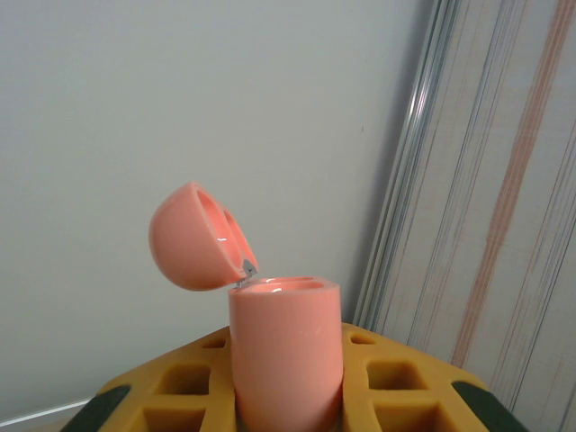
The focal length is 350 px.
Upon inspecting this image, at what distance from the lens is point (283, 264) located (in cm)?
82.3

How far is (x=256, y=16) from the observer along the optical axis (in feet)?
2.045

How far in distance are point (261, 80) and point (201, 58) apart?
0.125m

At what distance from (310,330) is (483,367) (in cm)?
86.1

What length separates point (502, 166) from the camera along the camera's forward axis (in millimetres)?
745

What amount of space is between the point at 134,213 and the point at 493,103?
2.516 feet

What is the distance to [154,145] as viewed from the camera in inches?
22.48

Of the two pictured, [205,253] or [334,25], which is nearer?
[205,253]

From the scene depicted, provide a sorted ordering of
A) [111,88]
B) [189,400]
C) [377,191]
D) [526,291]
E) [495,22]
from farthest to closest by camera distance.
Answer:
[377,191]
[495,22]
[526,291]
[111,88]
[189,400]

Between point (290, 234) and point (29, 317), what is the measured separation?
19.76 inches

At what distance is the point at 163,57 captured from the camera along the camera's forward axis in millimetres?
544

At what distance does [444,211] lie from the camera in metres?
0.835

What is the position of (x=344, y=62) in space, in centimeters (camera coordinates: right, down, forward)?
(13.2, -34.0, 78.0)

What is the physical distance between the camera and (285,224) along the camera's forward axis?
2.607 ft

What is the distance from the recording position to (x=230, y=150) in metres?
0.661

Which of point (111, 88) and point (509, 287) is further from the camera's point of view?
point (509, 287)

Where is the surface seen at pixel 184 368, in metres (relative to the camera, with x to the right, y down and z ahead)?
(-0.020, 0.031, 0.072)

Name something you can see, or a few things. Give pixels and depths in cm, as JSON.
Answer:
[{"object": "open charging case", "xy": [280, 311], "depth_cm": 6.0}]
